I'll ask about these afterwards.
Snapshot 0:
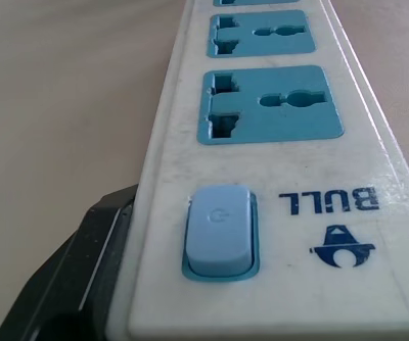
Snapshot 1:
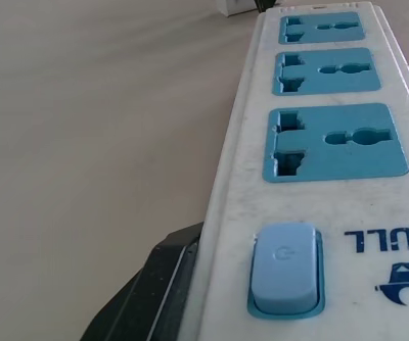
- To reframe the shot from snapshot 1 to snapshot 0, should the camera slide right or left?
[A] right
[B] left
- A
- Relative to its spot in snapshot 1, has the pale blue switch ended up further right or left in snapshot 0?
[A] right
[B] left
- B
